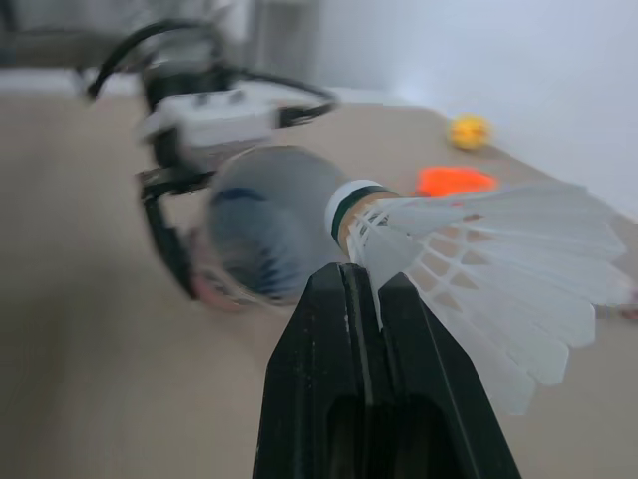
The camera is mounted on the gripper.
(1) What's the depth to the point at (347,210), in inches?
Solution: around 4.3 inches
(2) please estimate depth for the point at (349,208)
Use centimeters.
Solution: around 10.8 centimeters
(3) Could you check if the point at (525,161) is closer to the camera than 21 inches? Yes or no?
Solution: no
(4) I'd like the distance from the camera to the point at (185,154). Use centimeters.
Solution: around 21.3 centimeters
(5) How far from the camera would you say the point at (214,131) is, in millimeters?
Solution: around 196 millimeters
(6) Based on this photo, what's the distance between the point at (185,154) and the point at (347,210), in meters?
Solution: around 0.137 meters
